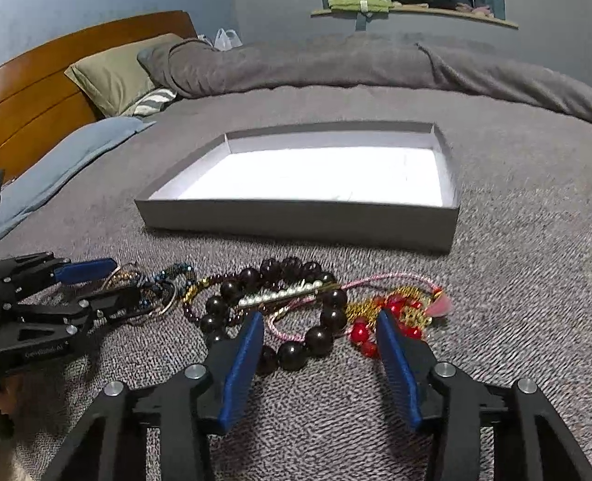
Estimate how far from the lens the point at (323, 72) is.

Approx. 69 cm.

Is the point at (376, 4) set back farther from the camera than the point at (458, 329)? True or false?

True.

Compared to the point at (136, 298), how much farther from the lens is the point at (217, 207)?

Approx. 3 cm.

